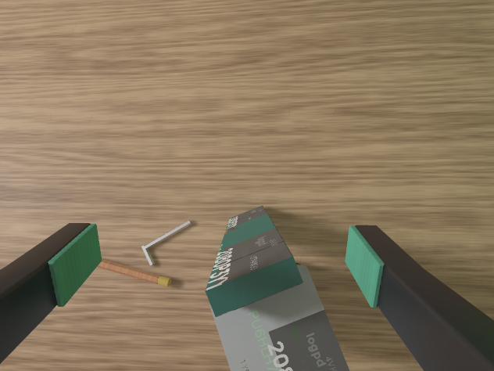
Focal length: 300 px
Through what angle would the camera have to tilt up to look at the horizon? 76°
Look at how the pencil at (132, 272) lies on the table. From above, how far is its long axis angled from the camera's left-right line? 14°
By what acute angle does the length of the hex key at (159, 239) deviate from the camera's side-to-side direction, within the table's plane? 30°
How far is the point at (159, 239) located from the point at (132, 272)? 4 cm
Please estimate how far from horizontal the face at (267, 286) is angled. 16°
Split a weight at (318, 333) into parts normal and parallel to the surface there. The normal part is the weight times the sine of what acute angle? 90°
